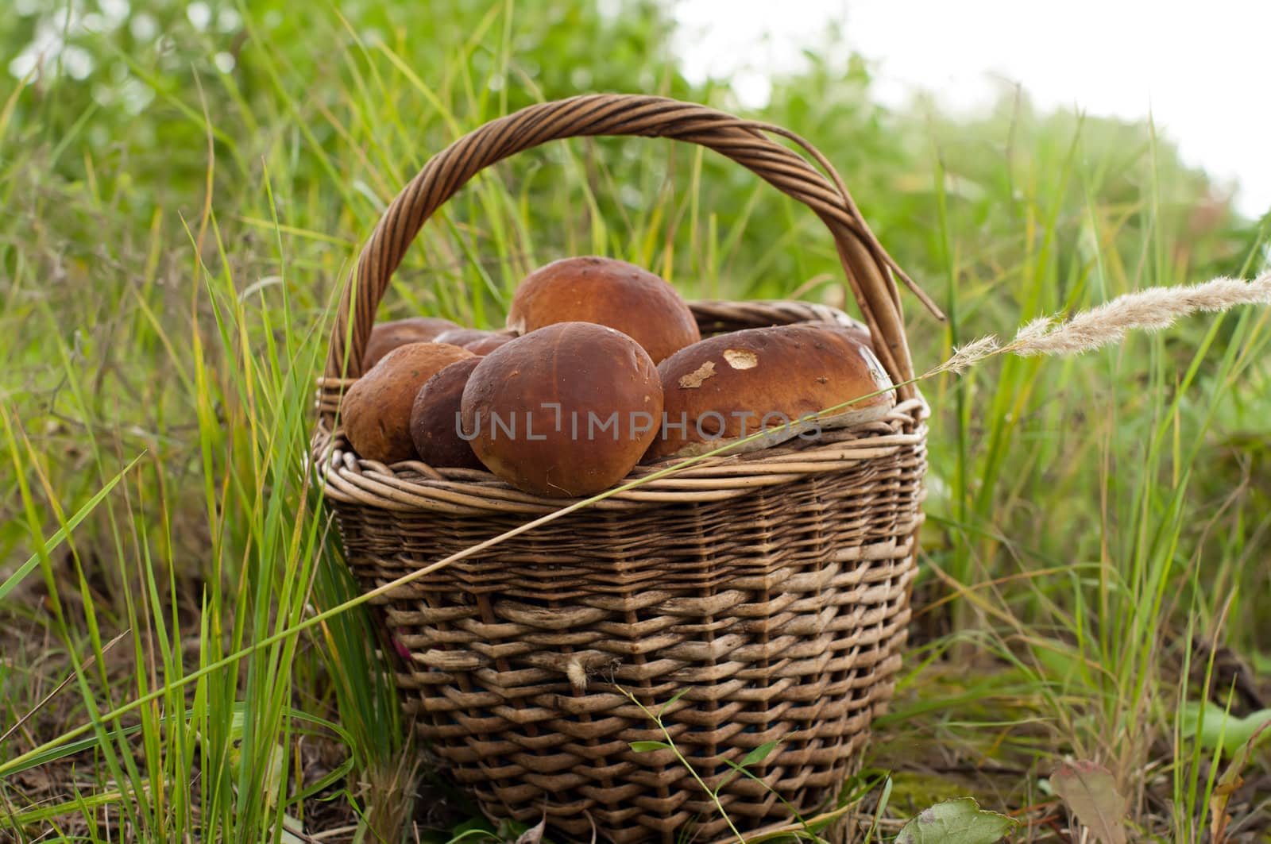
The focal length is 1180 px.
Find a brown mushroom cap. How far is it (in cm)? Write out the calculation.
Location: (766, 388)
Opposite edges: (664, 408), (882, 368)
Apparent size = √((882 - 664)² + (408 - 368)²) = 222 px
Real size ≈ 10.7 cm
Depth = focal length × real size / apparent size = 1180 × 10.7 / 222 = 56.9 cm
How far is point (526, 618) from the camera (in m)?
0.548
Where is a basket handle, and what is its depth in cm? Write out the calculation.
Location: (647, 125)
Opposite edges: (393, 201), (855, 206)
Apparent size = √((855 - 393)² + (206 - 201)²) = 462 px
Real size ≈ 24.2 cm
Depth = focal length × real size / apparent size = 1180 × 24.2 / 462 = 61.8 cm
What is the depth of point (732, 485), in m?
0.516
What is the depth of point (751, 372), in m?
0.563
